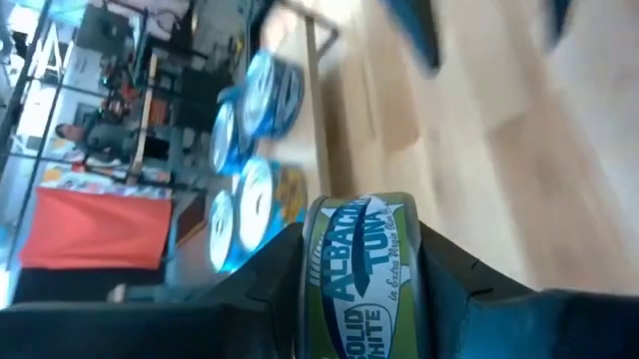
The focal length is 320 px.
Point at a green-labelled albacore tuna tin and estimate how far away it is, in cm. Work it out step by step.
Pixel: (362, 304)
Edges: (302, 275), (419, 275)
Size in the image = 419 - 302 = 117 px
Physical size: about 2.9 cm
Distance from the camera = focal length * physical size / size in the image = 320 * 2.9 / 117 = 7.9 cm
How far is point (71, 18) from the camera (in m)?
3.214
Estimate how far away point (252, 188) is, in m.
0.296
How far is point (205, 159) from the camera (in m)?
3.616
